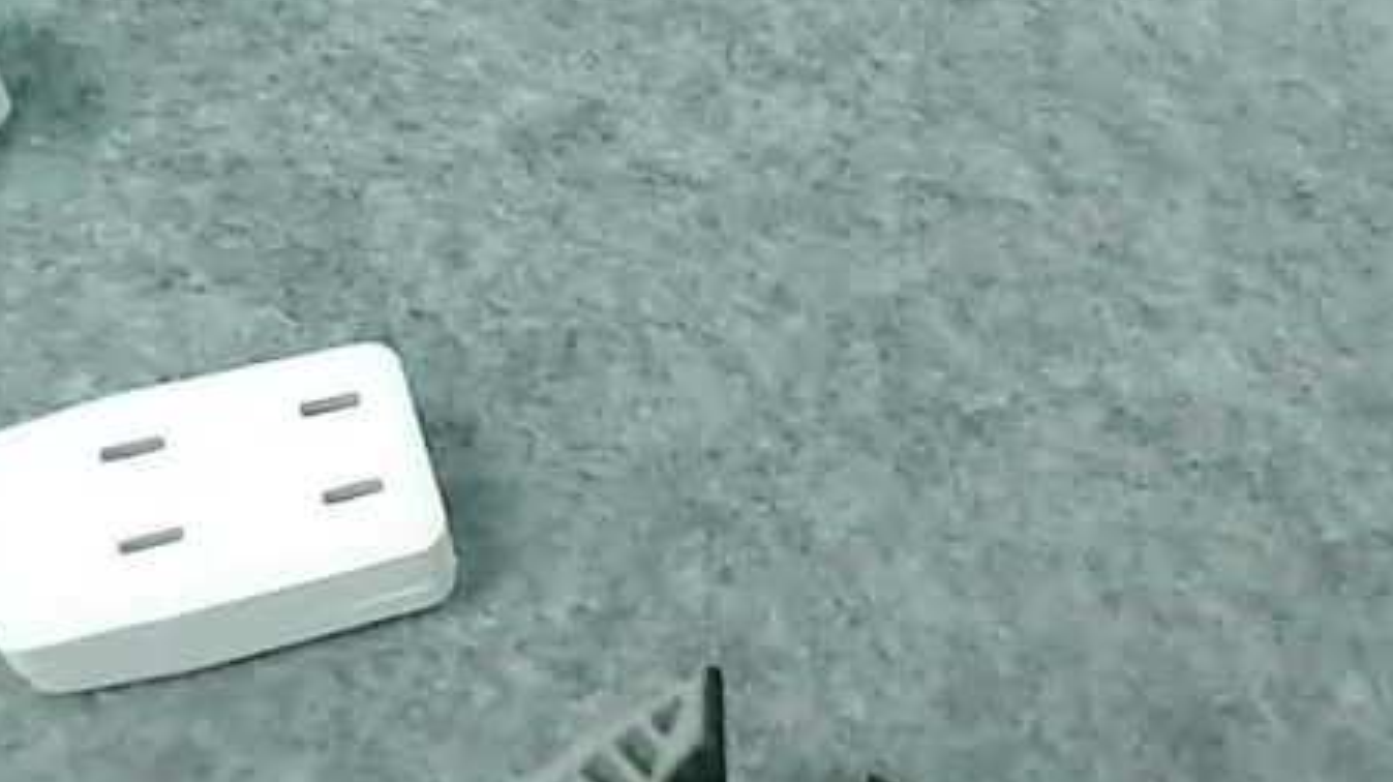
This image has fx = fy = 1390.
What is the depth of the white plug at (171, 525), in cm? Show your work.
Real size: about 3.3 cm
Edge pixels: (138, 393), (206, 664)
Size in the image = sqrt((206 - 138)^2 + (664 - 393)^2) = 279 px
Distance from the camera = focal length * real size / size in the image = 1390 * 3.3 / 279 = 16.4 cm
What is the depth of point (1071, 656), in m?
0.204
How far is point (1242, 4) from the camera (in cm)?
28.9
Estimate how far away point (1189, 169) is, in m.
0.261
